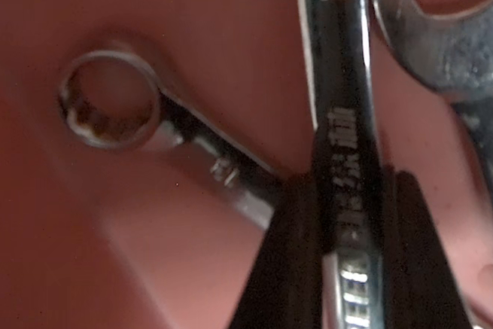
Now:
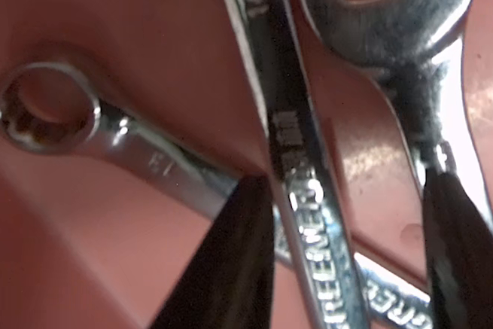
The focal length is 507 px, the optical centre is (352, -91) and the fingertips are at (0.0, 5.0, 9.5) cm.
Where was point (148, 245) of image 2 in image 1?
[207, 263]
